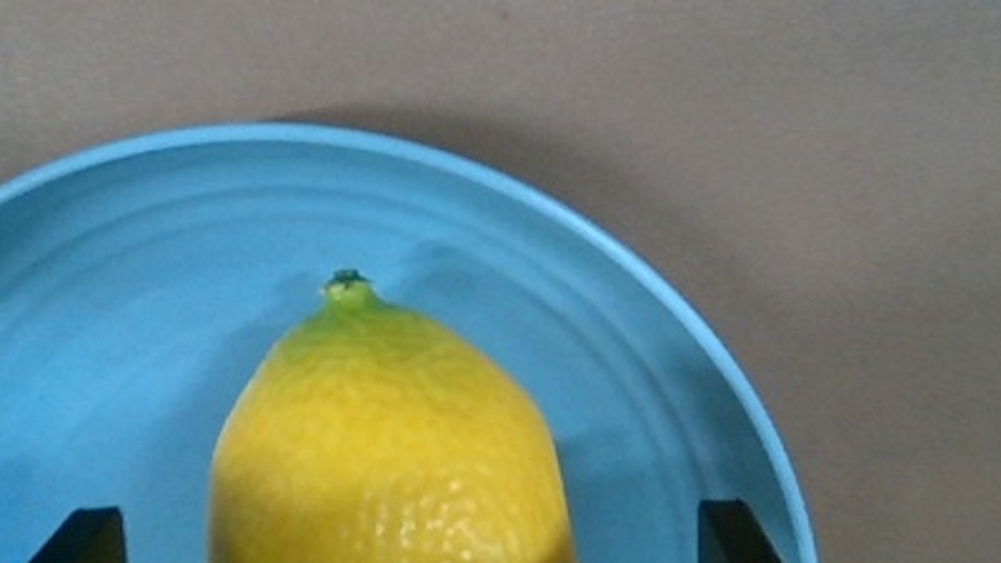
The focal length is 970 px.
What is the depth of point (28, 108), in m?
0.18
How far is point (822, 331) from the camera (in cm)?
19.0
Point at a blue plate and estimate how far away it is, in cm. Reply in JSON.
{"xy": [53, 354], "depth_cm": 17.6}
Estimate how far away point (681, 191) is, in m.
0.19
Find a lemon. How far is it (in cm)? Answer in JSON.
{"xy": [391, 561], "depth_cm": 12.7}
